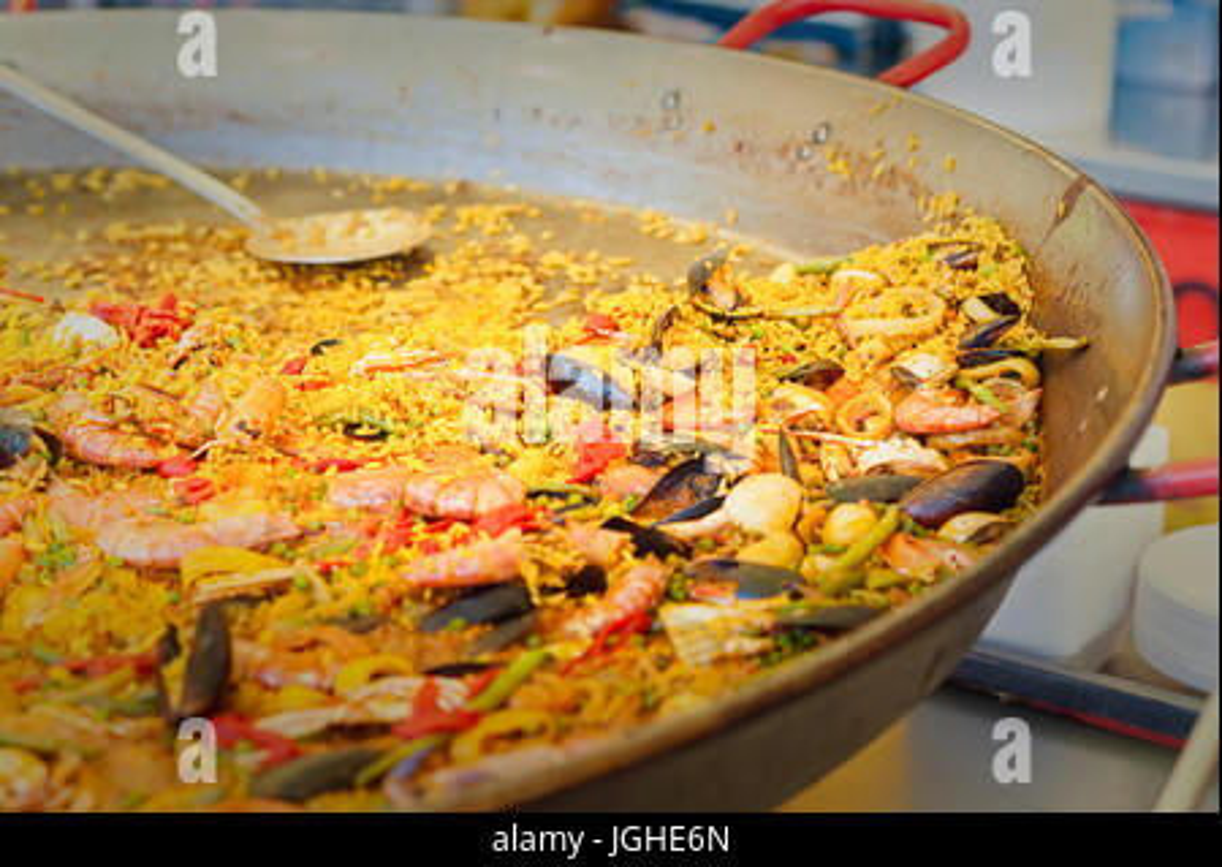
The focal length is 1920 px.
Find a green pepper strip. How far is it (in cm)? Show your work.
Pixel: (476, 702)
Opposite edges: (357, 784), (549, 653)
Apparent size = √((549 - 357)² + (784 - 653)²) = 232 px
True size ≈ 10.3 cm
Depth = focal length · true size / apparent size = 1920 · 10.3 / 232 = 85.2 cm
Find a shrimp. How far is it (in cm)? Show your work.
Pixel: (188, 536)
Opposite edges: (96, 544), (297, 528)
Apparent size = √((297 - 96)² + (544 - 528)²) = 202 px
True size ≈ 10.0 cm
Depth = focal length · true size / apparent size = 1920 · 10.0 / 202 = 95.0 cm
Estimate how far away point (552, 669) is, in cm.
87.2
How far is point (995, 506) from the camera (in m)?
0.973
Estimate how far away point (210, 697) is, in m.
0.841
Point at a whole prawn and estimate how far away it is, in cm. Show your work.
Pixel: (104, 436)
Opposite edges: (50, 411), (164, 460)
Apparent size = √((164 - 50)² + (460 - 411)²) = 124 px
True size ≈ 6.8 cm
Depth = focal length · true size / apparent size = 1920 · 6.8 / 124 = 105.3 cm
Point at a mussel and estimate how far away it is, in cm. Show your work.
Pixel: (965, 493)
Opposite edges: (902, 509), (1022, 474)
Apparent size = √((1022 - 902)² + (509 - 474)²) = 125 px
True size ≈ 6.3 cm
Depth = focal length · true size / apparent size = 1920 · 6.3 / 125 = 96.8 cm
